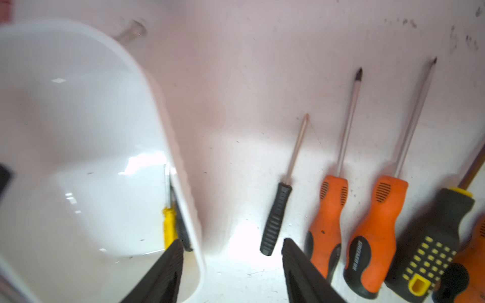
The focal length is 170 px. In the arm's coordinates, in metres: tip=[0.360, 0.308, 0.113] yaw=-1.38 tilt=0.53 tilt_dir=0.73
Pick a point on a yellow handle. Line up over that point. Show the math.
Yellow handle: pixel (169, 211)
Going straight down, the gripper lands at: (263, 198)
Error right in the image ≈ -0.106 m
Error up in the image ≈ -0.017 m
Image right, in the arm's axes = (cos(yaw), sin(yaw)) = (cos(-1.38), sin(-1.38)) = (0.190, -0.982)
Image up, in the arm's axes = (-sin(yaw), cos(yaw)) = (0.982, 0.190)
Move = error right · image right + error up · image up = -0.106 · (0.190, -0.982) + (-0.017) · (0.982, 0.190) = (-0.037, 0.101) m
New position = tip + move = (0.360, 0.308) + (-0.037, 0.101) = (0.323, 0.409) m
Length of the move = √((-0.037)² + 0.101²) = 0.108 m
Lined up before the move (within 0.02 m)? 0.108 ≥ 0.02, so no
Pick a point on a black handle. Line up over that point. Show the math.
Black handle: pixel (275, 218)
Going straight down, the gripper lands at: (263, 198)
Error right in the image ≈ 0.014 m
Error up in the image ≈ -0.014 m
Image right, in the arm's axes = (cos(yaw), sin(yaw)) = (cos(-1.38), sin(-1.38)) = (0.190, -0.982)
Image up, in the arm's axes = (-sin(yaw), cos(yaw)) = (0.982, 0.190)
Move = error right · image right + error up · image up = 0.014 · (0.190, -0.982) + (-0.014) · (0.982, 0.190) = (-0.011, -0.016) m
New position = tip + move = (0.360, 0.308) + (-0.011, -0.016) = (0.349, 0.292) m
Length of the move = √((-0.011)² + (-0.016)²) = 0.019 m
Lined up before the move (within 0.02 m)? 0.019 < 0.02, so yes
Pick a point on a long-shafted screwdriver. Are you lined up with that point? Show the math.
Long-shafted screwdriver: pixel (371, 249)
Going straight down, the gripper lands at: (263, 198)
Error right in the image ≈ 0.094 m
Error up in the image ≈ -0.027 m
Image right, in the arm's axes = (cos(yaw), sin(yaw)) = (cos(-1.38), sin(-1.38)) = (0.190, -0.982)
Image up, in the arm's axes = (-sin(yaw), cos(yaw)) = (0.982, 0.190)
Move = error right · image right + error up · image up = 0.094 · (0.190, -0.982) + (-0.027) · (0.982, 0.190) = (-0.009, -0.097) m
New position = tip + move = (0.360, 0.308) + (-0.009, -0.097) = (0.351, 0.211) m
Length of the move = √((-0.009)² + (-0.097)²) = 0.097 m
Lined up (within 0.02 m)? 0.097 ≥ 0.02, so no
